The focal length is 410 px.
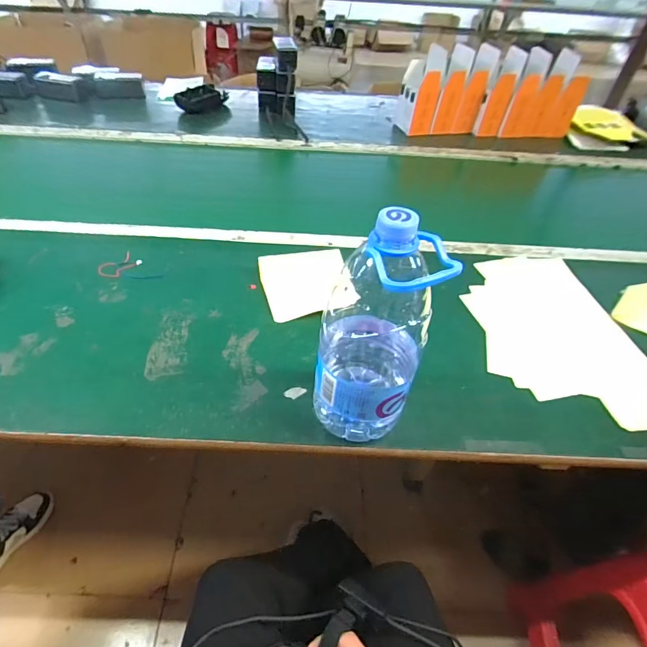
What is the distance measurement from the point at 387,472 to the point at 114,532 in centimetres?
80.2

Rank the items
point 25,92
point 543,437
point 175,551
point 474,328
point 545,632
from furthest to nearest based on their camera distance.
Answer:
point 25,92 > point 175,551 > point 545,632 > point 474,328 > point 543,437

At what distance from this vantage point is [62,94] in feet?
3.962

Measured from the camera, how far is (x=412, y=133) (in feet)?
3.727

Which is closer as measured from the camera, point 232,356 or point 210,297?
point 232,356

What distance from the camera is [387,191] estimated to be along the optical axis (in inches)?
51.35

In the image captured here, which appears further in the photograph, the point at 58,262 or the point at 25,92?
the point at 25,92

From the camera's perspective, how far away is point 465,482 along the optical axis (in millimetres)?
1148

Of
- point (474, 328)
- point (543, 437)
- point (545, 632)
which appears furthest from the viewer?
point (545, 632)

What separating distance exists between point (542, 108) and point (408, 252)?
107.4cm

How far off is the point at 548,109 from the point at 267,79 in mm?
758

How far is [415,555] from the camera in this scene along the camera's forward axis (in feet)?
3.834

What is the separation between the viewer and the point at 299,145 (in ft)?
3.513

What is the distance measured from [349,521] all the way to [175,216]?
1.139 m

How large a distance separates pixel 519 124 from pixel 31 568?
171.7cm

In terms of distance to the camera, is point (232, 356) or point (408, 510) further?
point (408, 510)

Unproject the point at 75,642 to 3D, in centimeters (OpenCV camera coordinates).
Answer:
(-58.6, 75.7, 88.0)

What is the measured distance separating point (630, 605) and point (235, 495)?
3.026ft

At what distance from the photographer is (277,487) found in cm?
119.4

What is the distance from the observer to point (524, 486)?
107.5cm

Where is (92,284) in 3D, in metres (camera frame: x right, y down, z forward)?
(-0.361, -0.060, 0.619)

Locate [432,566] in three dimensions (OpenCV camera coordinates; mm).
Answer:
(309, 696, 1136)

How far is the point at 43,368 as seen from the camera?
19.63 inches
